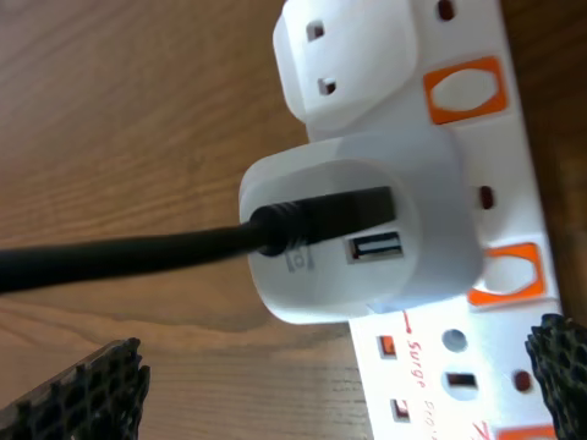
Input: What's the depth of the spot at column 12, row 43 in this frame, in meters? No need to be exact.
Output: Roughly 0.29 m.
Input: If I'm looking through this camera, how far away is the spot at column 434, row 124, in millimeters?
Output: It's 114 mm away.
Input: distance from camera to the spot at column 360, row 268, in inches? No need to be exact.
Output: The spot at column 360, row 268 sits about 4 in away.
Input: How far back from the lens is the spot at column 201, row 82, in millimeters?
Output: About 196 mm from the camera.
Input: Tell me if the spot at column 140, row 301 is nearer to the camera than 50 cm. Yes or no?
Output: Yes.
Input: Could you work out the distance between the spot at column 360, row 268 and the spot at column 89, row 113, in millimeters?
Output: About 220 mm.
